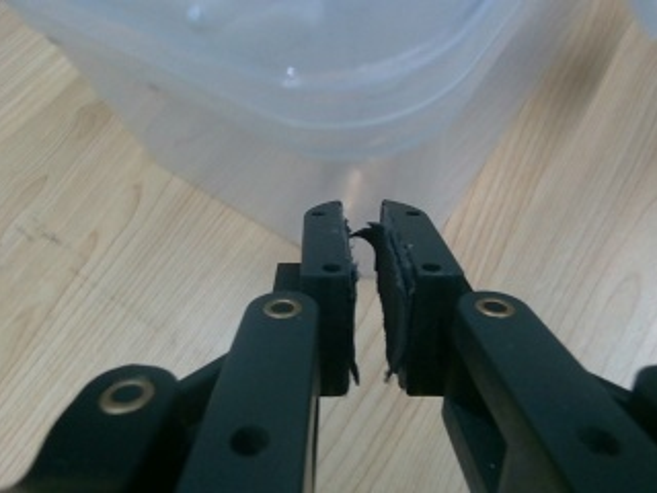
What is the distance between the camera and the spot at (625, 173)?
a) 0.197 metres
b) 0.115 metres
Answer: a
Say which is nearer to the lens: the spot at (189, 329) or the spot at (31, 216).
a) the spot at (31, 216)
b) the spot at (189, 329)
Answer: b
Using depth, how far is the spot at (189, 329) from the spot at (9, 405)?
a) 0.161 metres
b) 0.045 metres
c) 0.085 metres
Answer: c
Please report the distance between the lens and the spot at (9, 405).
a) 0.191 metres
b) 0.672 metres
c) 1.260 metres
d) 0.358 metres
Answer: a
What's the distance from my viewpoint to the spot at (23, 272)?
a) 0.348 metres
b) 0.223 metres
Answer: b
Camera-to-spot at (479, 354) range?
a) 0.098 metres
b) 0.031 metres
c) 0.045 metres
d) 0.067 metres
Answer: d
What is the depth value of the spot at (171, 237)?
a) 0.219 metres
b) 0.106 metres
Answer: a
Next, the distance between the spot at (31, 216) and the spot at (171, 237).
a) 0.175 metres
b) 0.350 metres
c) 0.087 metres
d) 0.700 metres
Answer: c
